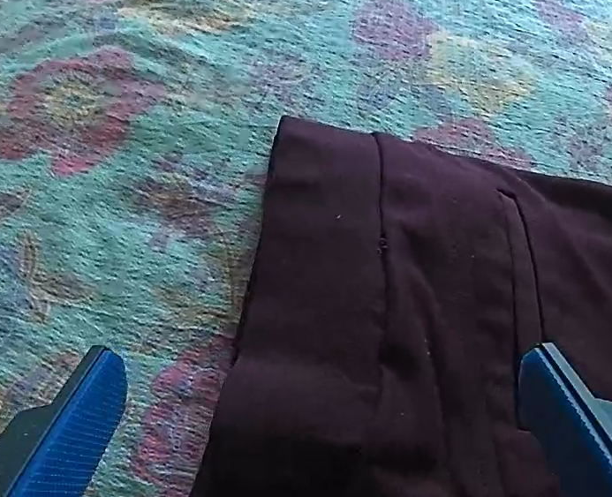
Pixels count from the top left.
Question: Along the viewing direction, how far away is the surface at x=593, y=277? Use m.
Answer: About 0.217 m from the camera.

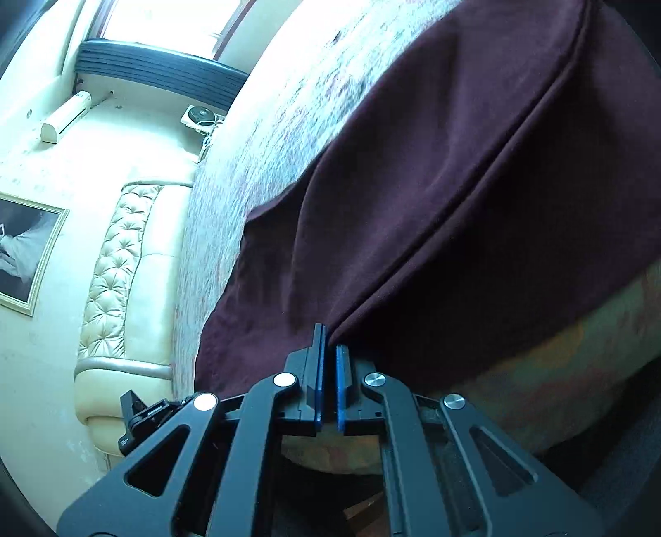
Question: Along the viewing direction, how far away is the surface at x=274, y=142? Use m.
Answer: About 0.417 m from the camera.

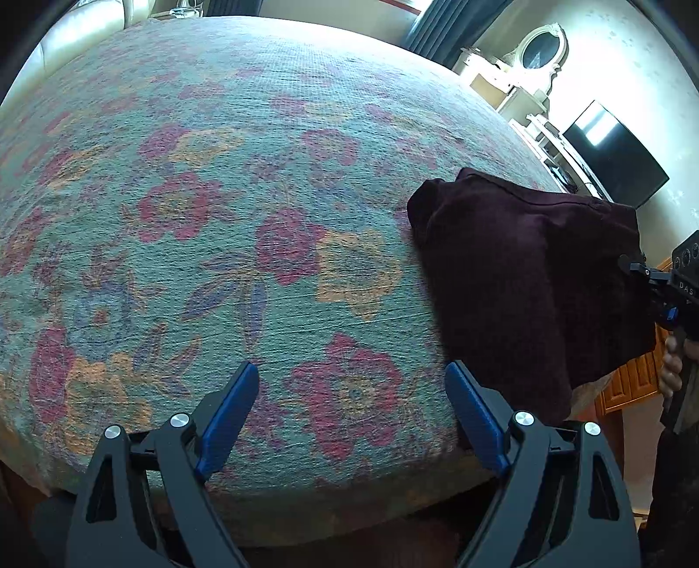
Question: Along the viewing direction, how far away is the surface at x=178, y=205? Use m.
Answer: About 0.153 m from the camera.

